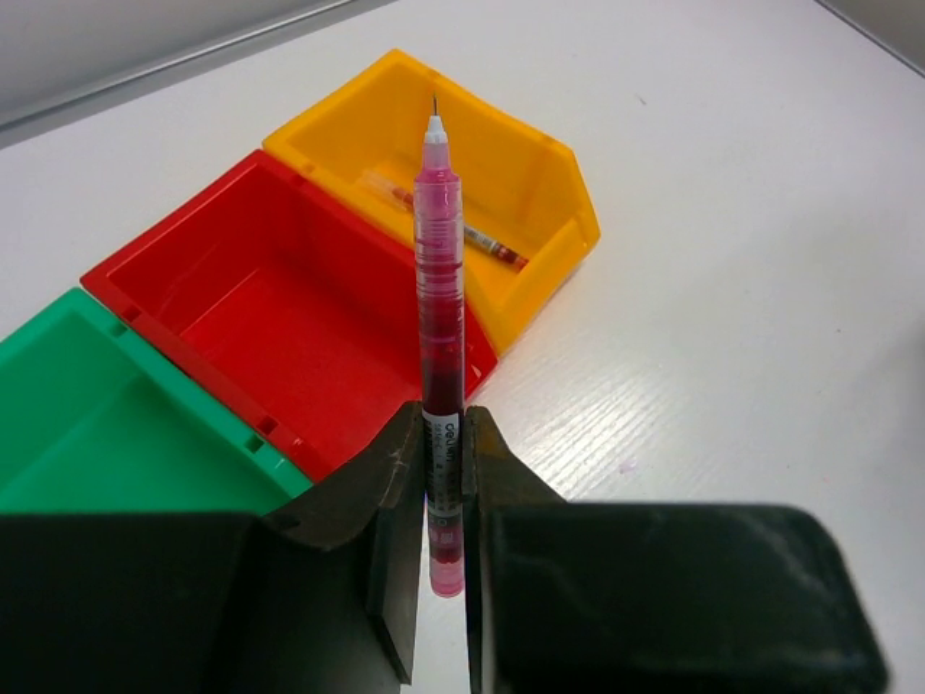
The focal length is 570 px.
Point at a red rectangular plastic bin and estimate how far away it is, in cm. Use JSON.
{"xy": [275, 295], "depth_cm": 35.8}
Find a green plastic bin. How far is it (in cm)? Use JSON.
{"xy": [107, 430], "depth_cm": 31.5}
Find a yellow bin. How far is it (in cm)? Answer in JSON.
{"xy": [525, 195], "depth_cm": 37.6}
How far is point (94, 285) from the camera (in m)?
0.27
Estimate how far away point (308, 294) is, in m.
0.36
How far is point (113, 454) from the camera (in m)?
0.31
